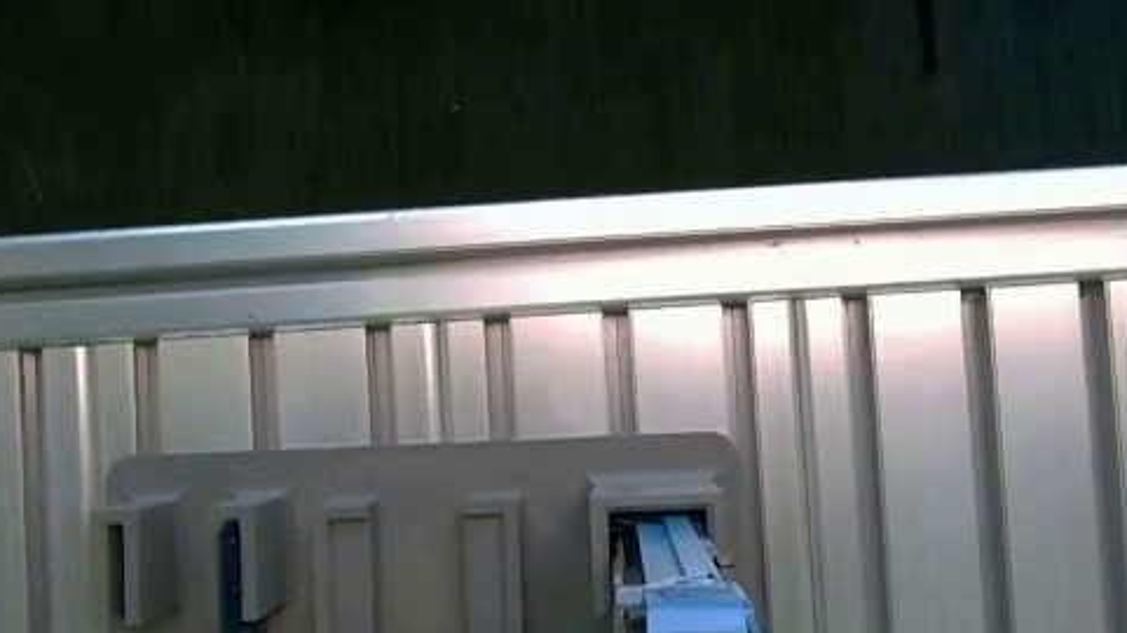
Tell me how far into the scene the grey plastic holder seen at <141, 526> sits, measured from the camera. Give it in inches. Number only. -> 11.0
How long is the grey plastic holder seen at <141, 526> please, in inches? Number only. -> 1.5
